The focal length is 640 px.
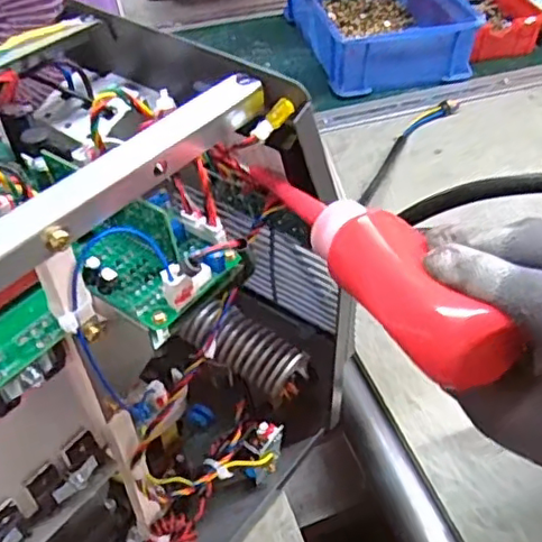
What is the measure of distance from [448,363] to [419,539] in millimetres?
295

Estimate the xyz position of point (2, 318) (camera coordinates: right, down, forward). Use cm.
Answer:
(-11.0, 1.9, 26.9)

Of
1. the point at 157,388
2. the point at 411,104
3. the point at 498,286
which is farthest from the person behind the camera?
the point at 411,104

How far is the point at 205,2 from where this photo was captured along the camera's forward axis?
43.01 inches

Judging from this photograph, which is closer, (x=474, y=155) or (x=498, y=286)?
(x=498, y=286)

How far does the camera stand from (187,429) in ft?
1.605

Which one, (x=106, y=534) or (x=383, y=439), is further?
(x=383, y=439)

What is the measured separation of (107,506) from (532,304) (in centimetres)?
29.6

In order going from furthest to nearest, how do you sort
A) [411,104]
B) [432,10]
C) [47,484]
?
[432,10], [411,104], [47,484]

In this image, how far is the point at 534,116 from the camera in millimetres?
814

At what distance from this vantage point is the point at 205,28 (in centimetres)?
102.2

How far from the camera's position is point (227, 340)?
424 mm

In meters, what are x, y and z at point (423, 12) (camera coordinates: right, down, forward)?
(0.236, -0.398, 0.985)

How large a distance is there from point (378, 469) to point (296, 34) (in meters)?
0.725

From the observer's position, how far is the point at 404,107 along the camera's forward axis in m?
0.849

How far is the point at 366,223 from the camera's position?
0.277 meters

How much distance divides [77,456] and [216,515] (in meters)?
0.161

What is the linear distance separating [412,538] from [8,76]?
0.405 meters

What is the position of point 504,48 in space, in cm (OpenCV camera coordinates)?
(34.1, -32.5, 92.8)

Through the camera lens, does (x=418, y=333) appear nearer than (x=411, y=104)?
Yes

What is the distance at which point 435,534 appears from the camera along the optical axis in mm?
464

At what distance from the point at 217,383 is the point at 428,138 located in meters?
0.444

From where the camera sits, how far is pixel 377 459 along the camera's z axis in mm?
511
